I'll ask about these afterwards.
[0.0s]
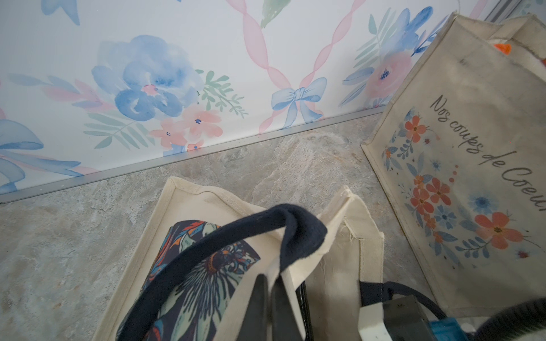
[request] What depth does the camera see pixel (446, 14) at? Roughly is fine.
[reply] About 17 inches.
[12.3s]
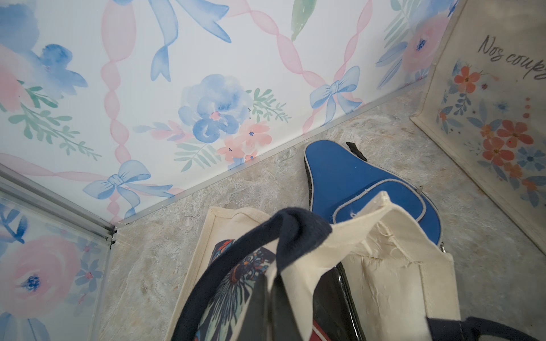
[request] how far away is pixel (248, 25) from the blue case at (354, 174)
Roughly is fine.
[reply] About 13 inches.
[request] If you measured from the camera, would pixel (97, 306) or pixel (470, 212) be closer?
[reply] Pixel (470, 212).
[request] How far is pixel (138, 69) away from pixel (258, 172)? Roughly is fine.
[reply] About 12 inches.
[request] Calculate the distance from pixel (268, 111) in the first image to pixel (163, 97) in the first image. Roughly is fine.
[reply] About 9 inches.
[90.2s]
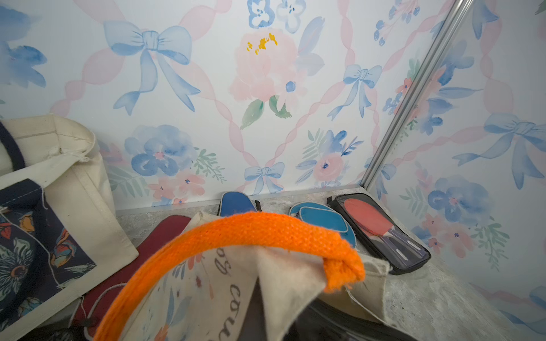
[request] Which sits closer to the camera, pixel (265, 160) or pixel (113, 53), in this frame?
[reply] Pixel (113, 53).
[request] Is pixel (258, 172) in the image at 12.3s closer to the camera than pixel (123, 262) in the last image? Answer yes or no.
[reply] No.
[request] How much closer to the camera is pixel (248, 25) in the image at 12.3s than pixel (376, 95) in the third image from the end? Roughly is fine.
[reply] 8 inches.
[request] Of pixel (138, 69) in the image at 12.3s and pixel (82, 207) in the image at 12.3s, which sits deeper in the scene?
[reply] Pixel (82, 207) in the image at 12.3s.
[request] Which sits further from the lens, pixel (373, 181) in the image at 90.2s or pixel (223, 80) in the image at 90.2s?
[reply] Pixel (373, 181) in the image at 90.2s.
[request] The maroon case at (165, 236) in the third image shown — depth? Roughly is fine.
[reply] About 16 inches.
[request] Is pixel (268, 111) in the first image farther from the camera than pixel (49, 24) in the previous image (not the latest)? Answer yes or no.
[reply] Yes.
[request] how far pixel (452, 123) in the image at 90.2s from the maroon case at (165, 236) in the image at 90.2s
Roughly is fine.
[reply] About 34 inches.
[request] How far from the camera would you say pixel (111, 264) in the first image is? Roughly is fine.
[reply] About 12 inches.
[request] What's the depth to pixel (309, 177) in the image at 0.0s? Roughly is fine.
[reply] About 16 inches.
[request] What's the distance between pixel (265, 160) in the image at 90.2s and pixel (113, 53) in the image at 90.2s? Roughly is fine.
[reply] About 16 inches.
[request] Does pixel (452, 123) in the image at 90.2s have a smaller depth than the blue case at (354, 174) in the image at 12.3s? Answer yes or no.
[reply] No.
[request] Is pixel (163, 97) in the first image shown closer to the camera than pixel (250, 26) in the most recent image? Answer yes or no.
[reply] Yes.
